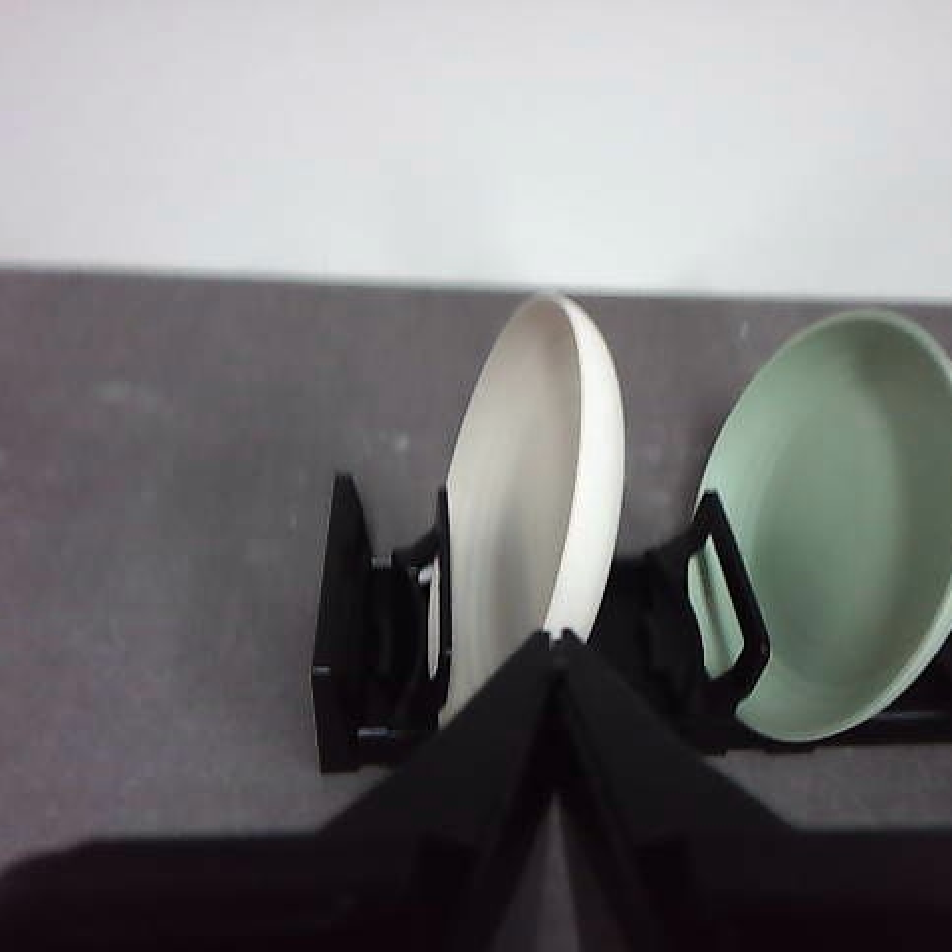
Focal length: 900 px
Operator: how far forward must the claw go to be level with the green plate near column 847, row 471
A) 1231 mm
B) 291 mm
C) 598 mm
D) 141 mm
Robot: B)
Operator: Identify whether the green plate is left or right of the gripper in the image.
A) left
B) right
Robot: B)
